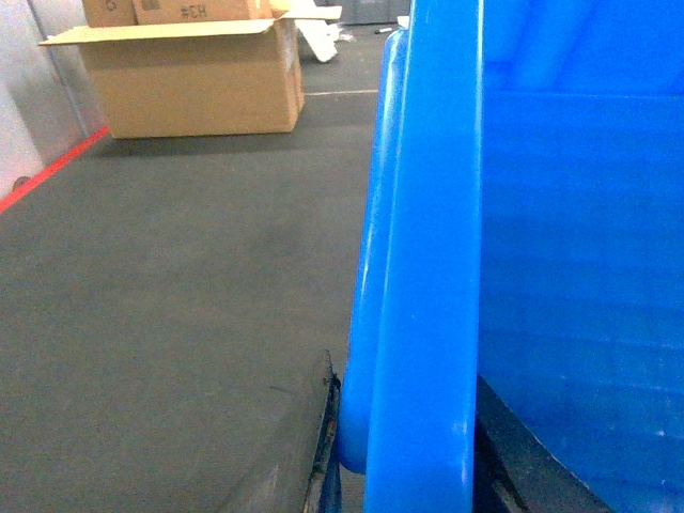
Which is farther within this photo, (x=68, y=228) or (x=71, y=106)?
(x=71, y=106)

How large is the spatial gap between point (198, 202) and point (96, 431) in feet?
1.54

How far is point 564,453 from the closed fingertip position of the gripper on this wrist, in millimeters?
157

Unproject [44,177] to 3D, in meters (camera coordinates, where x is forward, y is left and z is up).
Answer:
(0.919, 0.663, 0.189)

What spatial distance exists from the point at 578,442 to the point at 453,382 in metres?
0.18

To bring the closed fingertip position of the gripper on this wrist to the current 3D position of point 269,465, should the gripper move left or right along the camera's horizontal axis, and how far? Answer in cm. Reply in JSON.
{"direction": "left", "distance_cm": 2.2}

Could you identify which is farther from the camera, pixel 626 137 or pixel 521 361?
pixel 626 137

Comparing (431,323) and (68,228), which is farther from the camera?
(68,228)

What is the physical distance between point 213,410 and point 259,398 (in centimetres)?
4.5

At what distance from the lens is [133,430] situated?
0.40 metres

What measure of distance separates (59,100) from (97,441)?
37.49 inches

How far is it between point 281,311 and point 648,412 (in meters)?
0.39

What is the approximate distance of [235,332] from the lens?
1.641 ft

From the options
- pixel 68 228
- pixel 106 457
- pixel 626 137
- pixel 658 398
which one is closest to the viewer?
pixel 658 398

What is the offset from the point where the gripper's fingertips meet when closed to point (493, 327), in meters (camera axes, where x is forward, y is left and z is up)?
(0.116, -0.062, -0.009)

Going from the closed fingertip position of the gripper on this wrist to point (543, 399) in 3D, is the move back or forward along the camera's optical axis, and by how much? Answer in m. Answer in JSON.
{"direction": "forward", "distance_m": 0.115}

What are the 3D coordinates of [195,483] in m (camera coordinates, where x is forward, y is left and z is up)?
(0.358, 0.132, -0.183)

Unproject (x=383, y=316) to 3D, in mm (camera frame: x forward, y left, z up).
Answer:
(68, -5, -8)

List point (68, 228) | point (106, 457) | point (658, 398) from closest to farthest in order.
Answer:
1. point (658, 398)
2. point (106, 457)
3. point (68, 228)

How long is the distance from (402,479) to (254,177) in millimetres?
838

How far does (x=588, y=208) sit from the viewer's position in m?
0.25

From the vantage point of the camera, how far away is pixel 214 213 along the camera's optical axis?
746 mm

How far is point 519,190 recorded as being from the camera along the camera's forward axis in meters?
0.25

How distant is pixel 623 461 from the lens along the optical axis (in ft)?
0.67

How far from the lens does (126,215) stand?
2.494ft

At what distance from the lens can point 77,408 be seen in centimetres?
42.5

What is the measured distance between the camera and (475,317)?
6.8 centimetres
